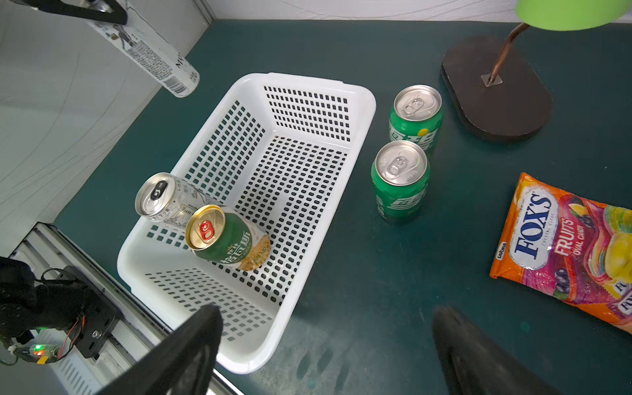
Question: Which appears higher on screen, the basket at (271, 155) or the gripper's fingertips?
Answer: the basket at (271, 155)

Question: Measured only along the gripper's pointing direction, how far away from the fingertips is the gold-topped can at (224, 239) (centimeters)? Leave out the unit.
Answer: 15.2

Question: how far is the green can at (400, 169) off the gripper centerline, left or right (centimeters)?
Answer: right by 8.7

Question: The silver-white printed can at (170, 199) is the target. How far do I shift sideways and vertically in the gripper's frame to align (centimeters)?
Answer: left by 18.0; down by 3.4

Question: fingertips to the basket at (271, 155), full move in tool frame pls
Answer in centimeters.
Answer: left by 10.5; down by 4.8; forward by 37.0

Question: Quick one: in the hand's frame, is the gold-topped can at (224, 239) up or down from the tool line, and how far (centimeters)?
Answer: down by 7.7

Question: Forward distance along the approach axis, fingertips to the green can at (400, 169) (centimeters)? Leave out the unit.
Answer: 17.4

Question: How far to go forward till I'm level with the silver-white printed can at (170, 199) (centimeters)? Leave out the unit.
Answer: 16.6

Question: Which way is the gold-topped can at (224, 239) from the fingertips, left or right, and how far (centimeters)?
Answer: left by 11.8

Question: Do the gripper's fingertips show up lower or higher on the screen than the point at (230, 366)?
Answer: higher

